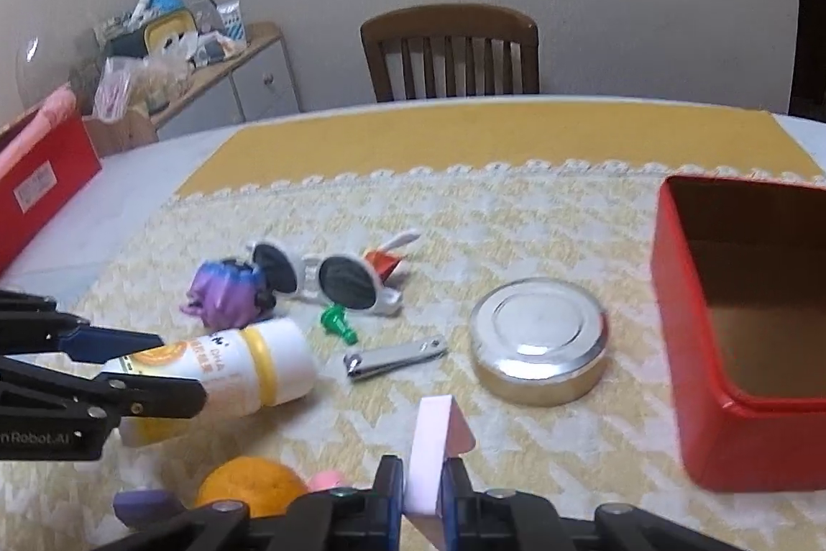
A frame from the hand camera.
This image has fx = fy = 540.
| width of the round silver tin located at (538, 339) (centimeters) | 7.0 |
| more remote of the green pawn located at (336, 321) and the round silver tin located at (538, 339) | green pawn |
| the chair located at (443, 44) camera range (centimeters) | 108.1 |
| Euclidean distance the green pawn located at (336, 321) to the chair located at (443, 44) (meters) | 1.012 |
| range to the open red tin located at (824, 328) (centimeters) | 26.3 |
